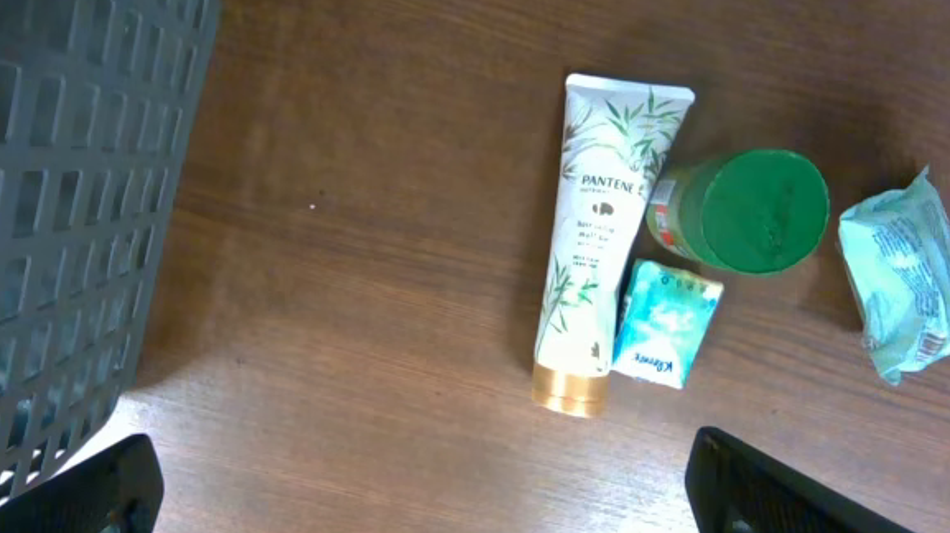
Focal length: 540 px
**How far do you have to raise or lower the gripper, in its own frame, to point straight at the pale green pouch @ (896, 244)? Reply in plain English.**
The up/down offset of the pale green pouch @ (896, 244) from the tool axis, in the tool frame, is 5.5 centimeters down.

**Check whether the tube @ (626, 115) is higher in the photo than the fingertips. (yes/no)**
Yes.

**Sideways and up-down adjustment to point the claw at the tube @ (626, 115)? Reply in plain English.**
Roughly 12.1 centimeters right and 1.5 centimeters up.

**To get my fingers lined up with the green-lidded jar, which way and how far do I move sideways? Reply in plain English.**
My estimate is 16.1 centimeters right.

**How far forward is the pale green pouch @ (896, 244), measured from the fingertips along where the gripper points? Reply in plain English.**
The pale green pouch @ (896, 244) is 22.8 centimeters ahead.

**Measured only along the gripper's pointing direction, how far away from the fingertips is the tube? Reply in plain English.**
Around 26.4 centimeters to go.

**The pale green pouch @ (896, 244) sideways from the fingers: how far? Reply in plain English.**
It comes to 28.6 centimeters right.

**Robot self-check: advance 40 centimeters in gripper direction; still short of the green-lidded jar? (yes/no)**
no

